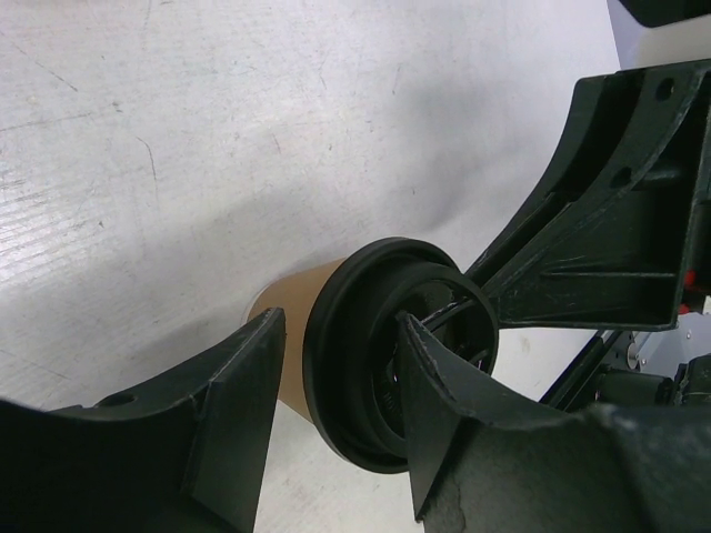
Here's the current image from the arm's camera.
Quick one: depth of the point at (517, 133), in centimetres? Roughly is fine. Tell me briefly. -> The distance from the camera to the point at (517, 133) is 38 cm.
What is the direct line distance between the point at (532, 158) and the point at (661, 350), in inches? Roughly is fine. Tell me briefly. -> The point at (532, 158) and the point at (661, 350) sit about 15 in from each other.
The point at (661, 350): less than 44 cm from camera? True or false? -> False.
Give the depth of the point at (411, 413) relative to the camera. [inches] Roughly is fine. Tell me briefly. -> The range from the camera to the point at (411, 413) is 4 in.
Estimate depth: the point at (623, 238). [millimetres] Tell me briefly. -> In camera coordinates, the point at (623, 238) has a depth of 177 mm.
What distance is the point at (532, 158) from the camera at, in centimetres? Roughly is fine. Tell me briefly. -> The camera sees the point at (532, 158) at a depth of 40 cm.
